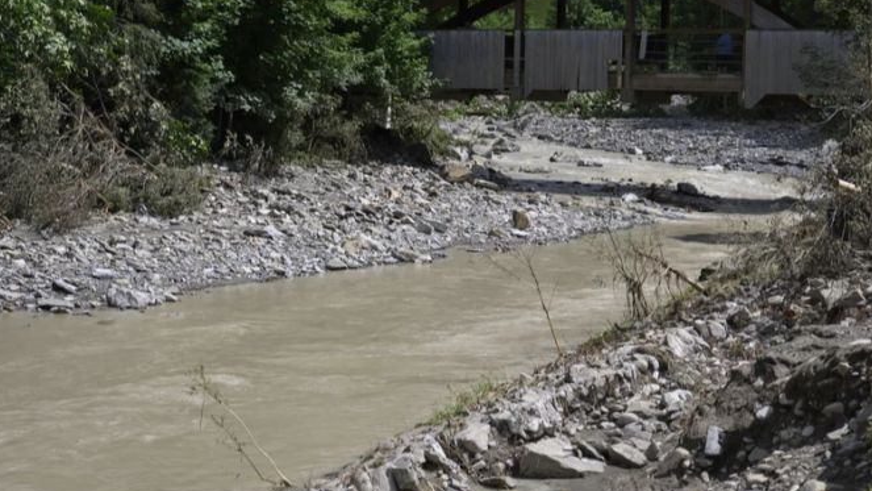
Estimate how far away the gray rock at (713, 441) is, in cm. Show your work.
Edge pixels: (715, 424), (711, 458)
Real size: about 16.3 cm
Size in pixels = sqrt((715 - 711)^2 + (458 - 424)^2) = 34 px
Focal length: about 1330 px
Depth = focal length * real size / size in pixels = 1330 * 16.3 / 34 = 637.6 cm
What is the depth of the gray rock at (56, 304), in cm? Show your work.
Edge pixels: (36, 305), (76, 305)
Real size: about 35.7 cm
Size in pixels = 76 - 36 = 40 px
Depth = focal length * real size / size in pixels = 1330 * 35.7 / 40 = 1187.0 cm
